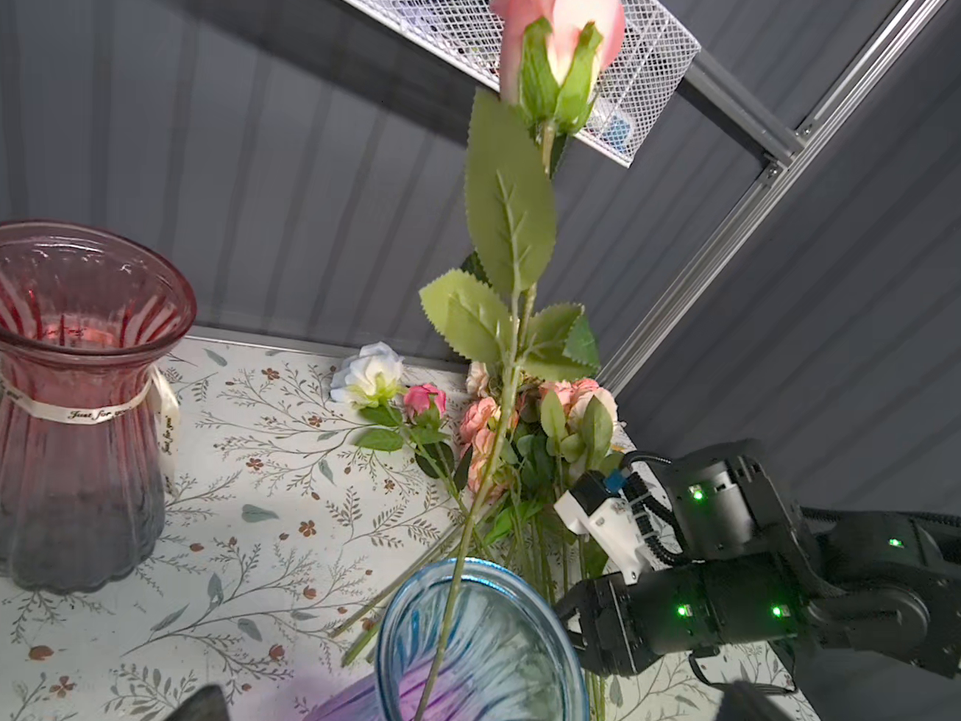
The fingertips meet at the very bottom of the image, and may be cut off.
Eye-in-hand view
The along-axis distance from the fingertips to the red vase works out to twenty-two centimetres.
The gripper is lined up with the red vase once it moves twenty-two centimetres to the left and two centimetres up.
